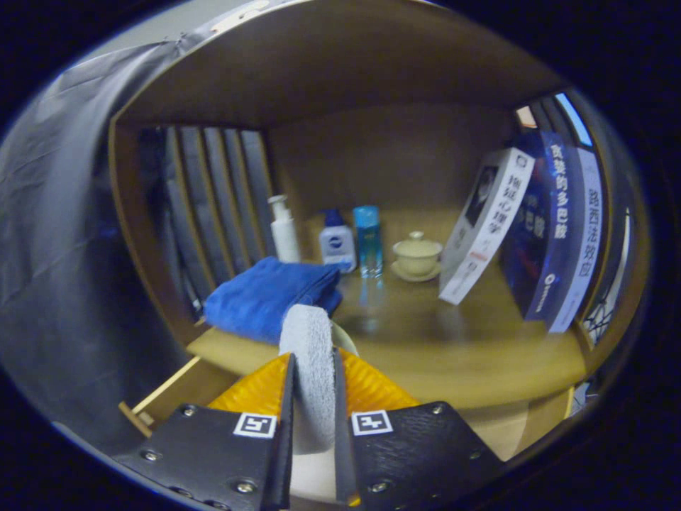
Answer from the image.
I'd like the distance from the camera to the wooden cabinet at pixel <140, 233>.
about 20.4 centimeters
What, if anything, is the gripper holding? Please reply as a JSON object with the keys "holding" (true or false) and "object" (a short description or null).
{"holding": true, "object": "light grey, elongated object with a rough, fabric-like surface"}
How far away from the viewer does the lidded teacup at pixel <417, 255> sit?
about 34.4 centimeters
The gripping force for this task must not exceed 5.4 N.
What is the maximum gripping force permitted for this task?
5.4 N
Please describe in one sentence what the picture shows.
A gripper with orange fingers holds a light grey, rough-textured object in front of a wooden shelf bearing a folded blue cloth, several bottles, a lidded cup and some books.
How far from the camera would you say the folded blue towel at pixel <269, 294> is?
about 27.4 centimeters
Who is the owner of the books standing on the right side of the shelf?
The photo cannot show this.
